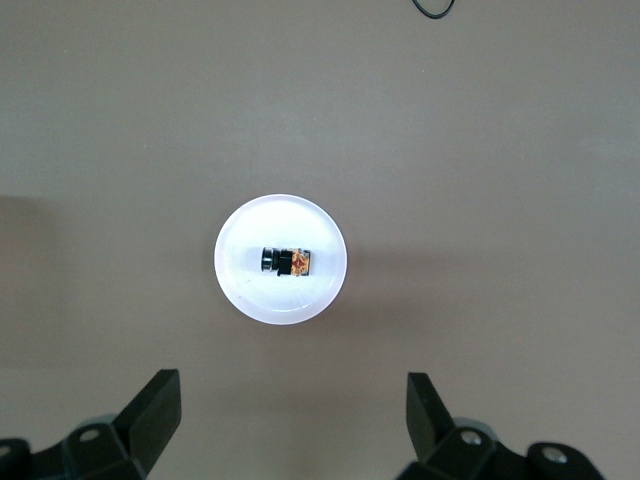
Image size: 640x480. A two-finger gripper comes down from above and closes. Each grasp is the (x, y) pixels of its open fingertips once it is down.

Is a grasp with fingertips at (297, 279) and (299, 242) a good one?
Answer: Yes

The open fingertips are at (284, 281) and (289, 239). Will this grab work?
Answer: Yes

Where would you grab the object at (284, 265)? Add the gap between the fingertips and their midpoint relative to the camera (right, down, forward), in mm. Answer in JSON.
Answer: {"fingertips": [[285, 279], [287, 240]], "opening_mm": 56, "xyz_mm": [-51, 27, 550]}

